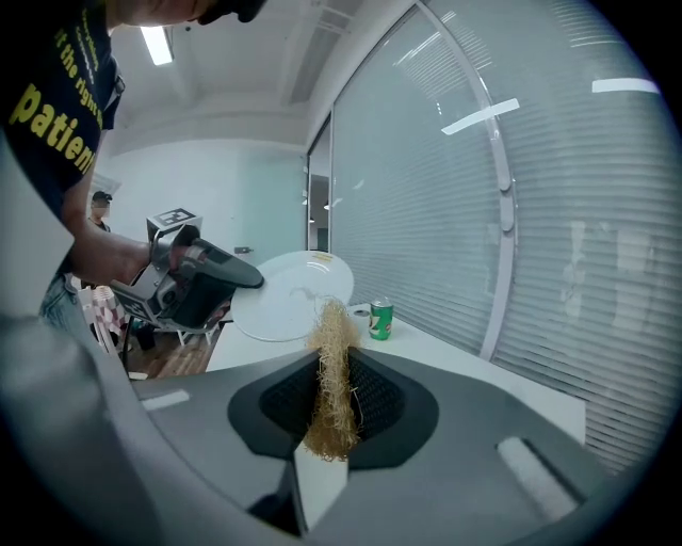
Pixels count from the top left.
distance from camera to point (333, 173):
117.5cm.
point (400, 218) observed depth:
61.6cm.
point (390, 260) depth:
68.3cm.
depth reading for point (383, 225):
71.3cm.
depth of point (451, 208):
41.7cm.
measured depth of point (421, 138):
46.0cm.
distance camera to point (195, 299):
16.3cm.
